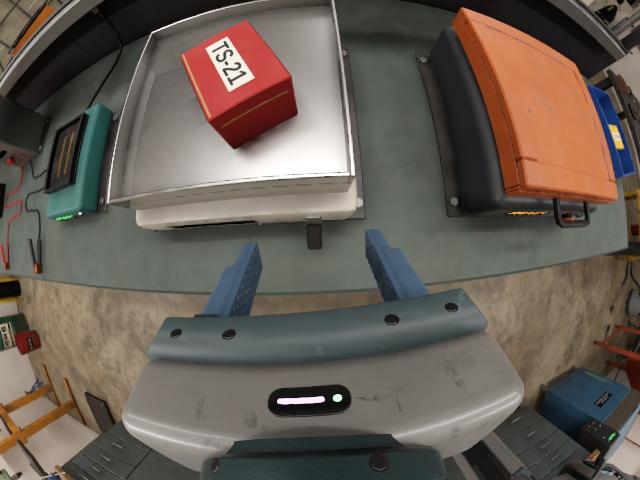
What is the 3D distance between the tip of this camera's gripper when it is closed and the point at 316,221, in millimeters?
87

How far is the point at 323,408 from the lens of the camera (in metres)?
0.044

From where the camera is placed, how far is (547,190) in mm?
170

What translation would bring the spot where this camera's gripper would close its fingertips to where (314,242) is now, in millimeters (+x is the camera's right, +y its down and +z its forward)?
(-1, -3, 97)

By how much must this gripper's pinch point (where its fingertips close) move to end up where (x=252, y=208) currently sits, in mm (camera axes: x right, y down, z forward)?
(-60, -37, 65)

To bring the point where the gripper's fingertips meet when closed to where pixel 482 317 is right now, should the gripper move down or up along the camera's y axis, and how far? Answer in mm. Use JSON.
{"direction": "down", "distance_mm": 18}

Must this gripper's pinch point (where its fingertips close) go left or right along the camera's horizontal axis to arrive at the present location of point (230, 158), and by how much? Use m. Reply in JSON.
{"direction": "left", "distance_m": 0.072}

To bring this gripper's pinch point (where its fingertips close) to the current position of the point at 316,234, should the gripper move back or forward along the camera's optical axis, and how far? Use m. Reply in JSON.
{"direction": "forward", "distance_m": 0.093}

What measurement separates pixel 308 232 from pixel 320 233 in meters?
0.013

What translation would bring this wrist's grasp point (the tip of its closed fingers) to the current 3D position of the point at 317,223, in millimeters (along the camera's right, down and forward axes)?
(3, -23, 85)

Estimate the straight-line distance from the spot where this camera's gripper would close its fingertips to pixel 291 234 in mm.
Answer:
138

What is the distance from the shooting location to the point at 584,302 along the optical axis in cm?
118.7

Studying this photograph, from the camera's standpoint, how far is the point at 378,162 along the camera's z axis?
29.9 cm

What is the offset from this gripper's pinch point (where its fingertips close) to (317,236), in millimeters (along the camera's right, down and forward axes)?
(3, -10, 94)

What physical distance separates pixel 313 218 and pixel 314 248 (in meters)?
0.036

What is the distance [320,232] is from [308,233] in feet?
0.042

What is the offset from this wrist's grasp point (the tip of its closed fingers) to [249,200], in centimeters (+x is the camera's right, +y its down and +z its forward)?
(-6.3, -4.4, 6.5)

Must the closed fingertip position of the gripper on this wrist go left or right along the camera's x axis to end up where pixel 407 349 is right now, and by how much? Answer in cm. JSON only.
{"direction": "right", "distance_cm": 2.9}

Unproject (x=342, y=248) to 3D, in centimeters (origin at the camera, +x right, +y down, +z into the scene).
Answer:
(2.7, 1.0, 29.7)

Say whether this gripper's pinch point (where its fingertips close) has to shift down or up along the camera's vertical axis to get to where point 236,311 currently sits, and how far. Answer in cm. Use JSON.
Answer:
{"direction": "down", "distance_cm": 2.7}
